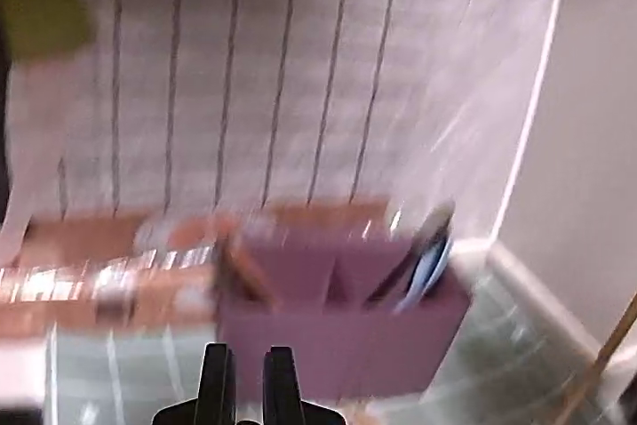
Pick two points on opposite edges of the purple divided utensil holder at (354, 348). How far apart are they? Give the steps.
Actual size ≈ 12.6 cm
Opposite edges: (344, 241), (344, 399)
Apparent size = 399 − 241 = 158 px
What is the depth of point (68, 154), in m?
0.381
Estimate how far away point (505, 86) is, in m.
0.455
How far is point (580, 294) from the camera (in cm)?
43.0
